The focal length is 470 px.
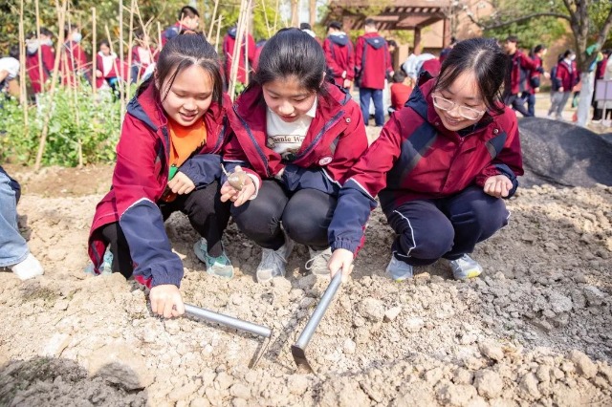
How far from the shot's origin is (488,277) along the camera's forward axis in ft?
6.59

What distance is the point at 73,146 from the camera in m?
4.22

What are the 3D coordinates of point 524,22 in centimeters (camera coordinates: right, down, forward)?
(996, -826, 2162)

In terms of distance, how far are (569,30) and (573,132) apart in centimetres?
2334

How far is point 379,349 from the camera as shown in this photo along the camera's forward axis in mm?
1681

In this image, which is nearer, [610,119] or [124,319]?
[124,319]

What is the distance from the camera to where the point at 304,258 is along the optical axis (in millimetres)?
2402

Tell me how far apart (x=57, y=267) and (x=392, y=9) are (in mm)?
14074

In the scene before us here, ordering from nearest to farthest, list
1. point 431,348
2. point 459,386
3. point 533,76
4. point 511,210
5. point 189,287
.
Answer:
point 459,386 → point 431,348 → point 189,287 → point 511,210 → point 533,76

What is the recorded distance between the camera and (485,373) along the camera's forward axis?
1.38 m

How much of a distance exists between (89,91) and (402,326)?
13.5ft

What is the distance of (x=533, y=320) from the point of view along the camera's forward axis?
1742mm

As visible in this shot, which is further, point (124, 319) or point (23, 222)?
point (23, 222)

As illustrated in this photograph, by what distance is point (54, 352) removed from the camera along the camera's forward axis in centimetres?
159

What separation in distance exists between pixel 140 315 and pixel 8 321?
475 millimetres

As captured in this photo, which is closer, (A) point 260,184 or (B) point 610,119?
(A) point 260,184

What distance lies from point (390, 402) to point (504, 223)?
1100 mm

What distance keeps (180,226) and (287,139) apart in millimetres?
1027

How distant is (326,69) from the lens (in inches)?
73.5

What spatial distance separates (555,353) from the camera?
146cm

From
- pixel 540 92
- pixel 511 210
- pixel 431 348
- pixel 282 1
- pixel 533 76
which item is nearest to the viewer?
pixel 431 348

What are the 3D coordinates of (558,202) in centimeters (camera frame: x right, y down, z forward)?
(160, -1, 301)

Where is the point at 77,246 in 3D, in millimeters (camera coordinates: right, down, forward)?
(-1295, 242, 2695)
